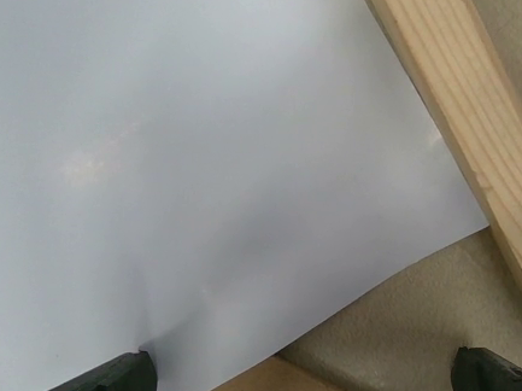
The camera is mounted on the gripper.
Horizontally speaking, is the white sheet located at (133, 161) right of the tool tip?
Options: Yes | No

No

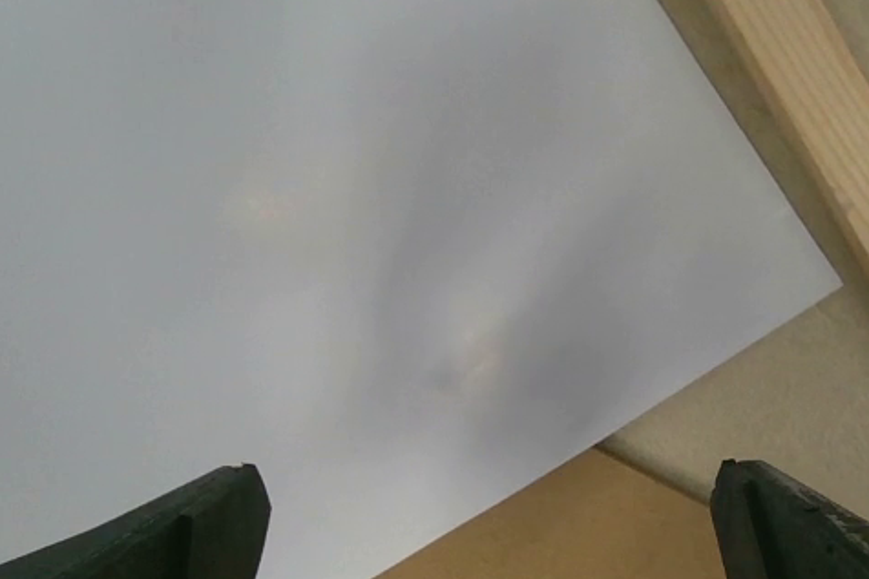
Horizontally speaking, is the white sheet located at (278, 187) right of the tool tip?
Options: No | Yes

No

